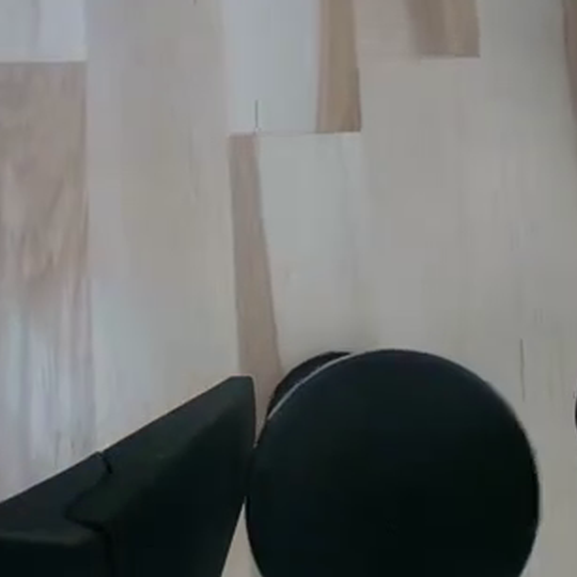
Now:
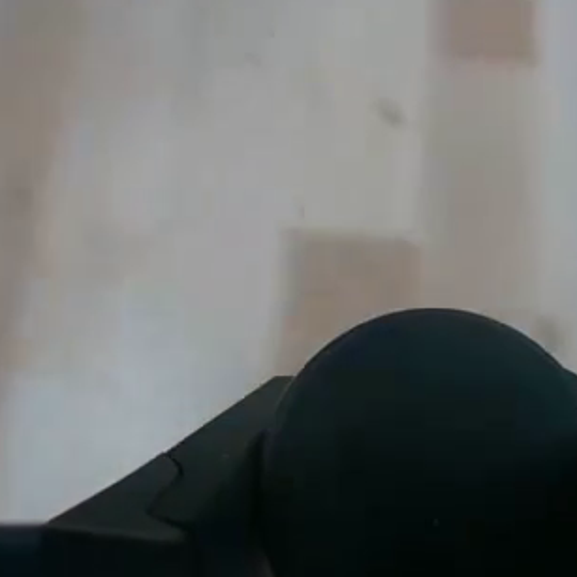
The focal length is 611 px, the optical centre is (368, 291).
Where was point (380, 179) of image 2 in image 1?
out of view
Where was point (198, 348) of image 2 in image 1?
out of view
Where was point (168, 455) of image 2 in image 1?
on the gripper
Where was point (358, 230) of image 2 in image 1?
[15, 53]
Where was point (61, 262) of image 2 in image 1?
out of view
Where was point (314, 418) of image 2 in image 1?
on the gripper
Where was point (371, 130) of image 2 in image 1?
out of view
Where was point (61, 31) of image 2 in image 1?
out of view
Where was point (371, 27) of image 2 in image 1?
out of view
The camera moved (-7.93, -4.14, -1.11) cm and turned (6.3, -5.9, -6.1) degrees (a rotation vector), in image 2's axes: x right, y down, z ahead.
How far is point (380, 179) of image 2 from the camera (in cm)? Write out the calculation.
Match in image 1: out of view, so can't triangulate
Depth by eye ≈ 22.3 cm
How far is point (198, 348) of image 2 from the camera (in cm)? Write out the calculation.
Match in image 1: out of view, so can't triangulate
Depth by eye ≈ 20.7 cm
